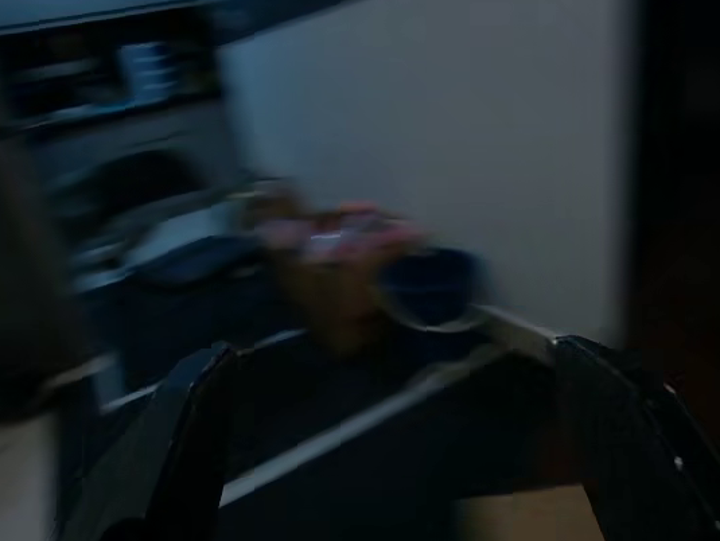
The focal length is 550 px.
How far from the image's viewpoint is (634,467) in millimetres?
79

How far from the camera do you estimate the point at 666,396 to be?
0.265 ft

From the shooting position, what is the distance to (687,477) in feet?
0.228

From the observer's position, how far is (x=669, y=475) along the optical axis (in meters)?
0.072

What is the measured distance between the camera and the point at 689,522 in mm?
69

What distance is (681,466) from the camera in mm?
70

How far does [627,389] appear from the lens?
3.31 inches

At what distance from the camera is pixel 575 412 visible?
0.325 ft

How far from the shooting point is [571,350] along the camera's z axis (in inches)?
4.17
